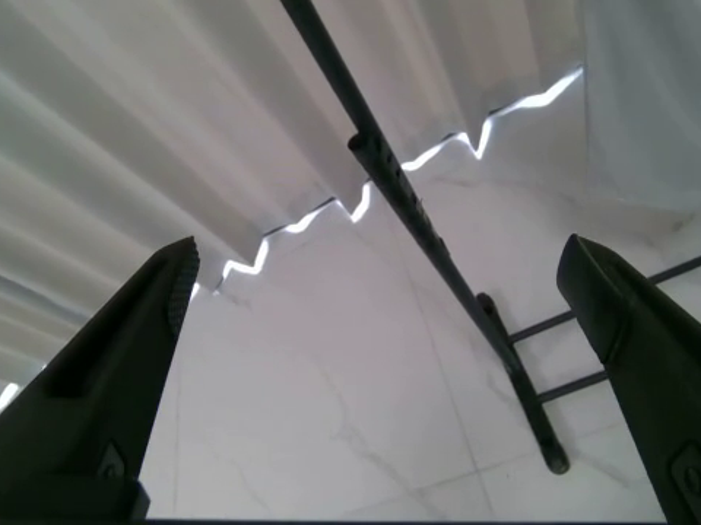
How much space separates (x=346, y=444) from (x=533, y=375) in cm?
45.3

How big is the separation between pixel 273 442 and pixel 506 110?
1134 mm

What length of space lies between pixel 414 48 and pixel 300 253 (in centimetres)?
67.9

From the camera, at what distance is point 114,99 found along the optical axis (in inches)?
44.01

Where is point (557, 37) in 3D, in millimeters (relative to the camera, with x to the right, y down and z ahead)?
(536, -586, 1240)

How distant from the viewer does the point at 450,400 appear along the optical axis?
107.0 cm

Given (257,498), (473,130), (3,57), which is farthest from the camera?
(473,130)

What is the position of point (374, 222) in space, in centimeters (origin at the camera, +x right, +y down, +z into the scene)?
(7.1, -12.1, 143.7)

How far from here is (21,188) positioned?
1158 mm

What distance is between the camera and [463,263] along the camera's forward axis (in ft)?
4.035

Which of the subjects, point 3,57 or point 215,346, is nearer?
point 3,57

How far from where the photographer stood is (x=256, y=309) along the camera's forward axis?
1468 mm

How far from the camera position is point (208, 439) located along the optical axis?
51.25 inches

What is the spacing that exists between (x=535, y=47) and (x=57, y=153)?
123.1 centimetres

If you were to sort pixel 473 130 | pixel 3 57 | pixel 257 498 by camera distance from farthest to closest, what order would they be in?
pixel 473 130 → pixel 257 498 → pixel 3 57

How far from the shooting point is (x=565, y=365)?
998 millimetres

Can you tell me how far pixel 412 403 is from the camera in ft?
3.627

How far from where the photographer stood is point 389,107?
1298 mm

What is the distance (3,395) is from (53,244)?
0.855 m

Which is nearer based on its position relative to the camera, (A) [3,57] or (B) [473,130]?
(A) [3,57]

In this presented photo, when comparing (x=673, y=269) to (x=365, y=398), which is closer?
(x=673, y=269)

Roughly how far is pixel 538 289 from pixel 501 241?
0.165 m

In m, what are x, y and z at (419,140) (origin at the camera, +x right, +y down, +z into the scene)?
(0.204, -0.361, 1.415)
